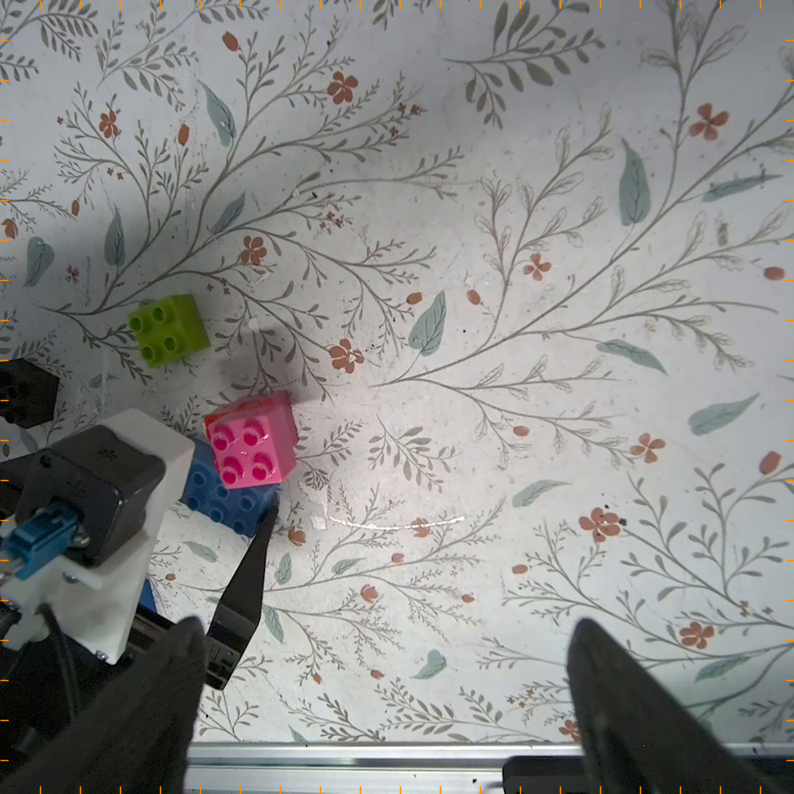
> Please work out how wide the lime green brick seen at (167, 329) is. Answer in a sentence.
Width-wise, the lime green brick seen at (167, 329) comes in at 3.7 cm.
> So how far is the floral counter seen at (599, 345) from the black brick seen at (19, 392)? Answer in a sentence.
Taking depth into account, the floral counter seen at (599, 345) and the black brick seen at (19, 392) are 34.6 cm apart.
